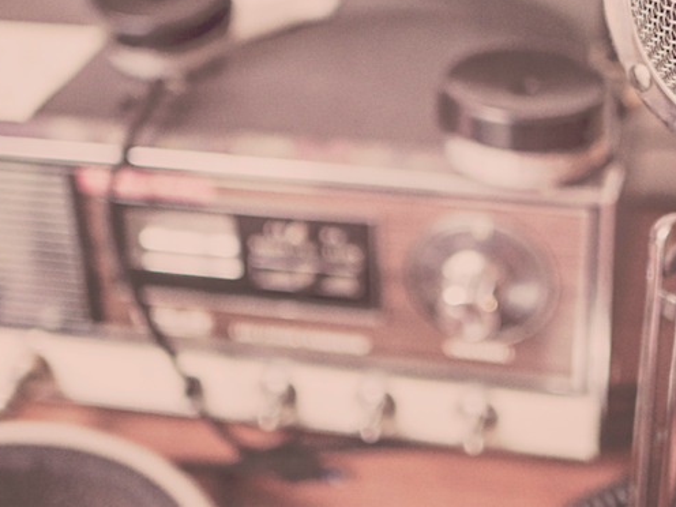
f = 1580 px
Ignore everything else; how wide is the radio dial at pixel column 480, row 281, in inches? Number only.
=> 2.1
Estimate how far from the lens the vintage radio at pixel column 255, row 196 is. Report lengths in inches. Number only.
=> 22.4
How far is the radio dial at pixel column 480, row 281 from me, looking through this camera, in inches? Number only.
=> 22.0
